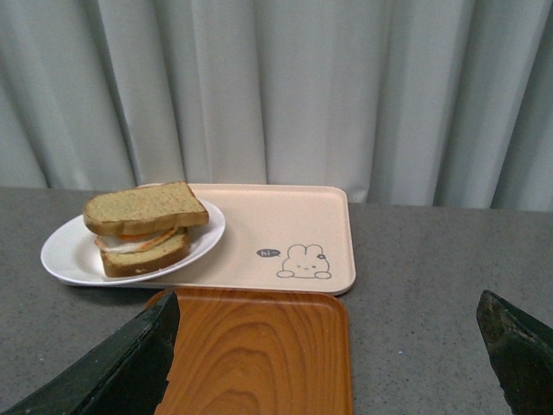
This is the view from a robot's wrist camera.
You're trying to reach the top slice located at (144, 209). Move left or right? -> left
How far apart sideways are the gripper tips and the egg slice located at (122, 243), and in what direction (inches)? A rough figure will do. Count right as positive. -> -8
how far is the egg slice located at (122, 243) in front of gripper along the direction its pointing
Give it in inches. A rough figure will do. -> 11
I need to point straight at the orange-brown wood-grain tray located at (261, 363). How much left/right, how much up/down (inches)? A rough figure will do. Use signs: + is right and up. -> -1, -9
Ignoring left-right and up-down, how far ahead of the fingers along the tool axis is the orange-brown wood-grain tray located at (261, 363) (inches)? A rough figure will do. -> 6
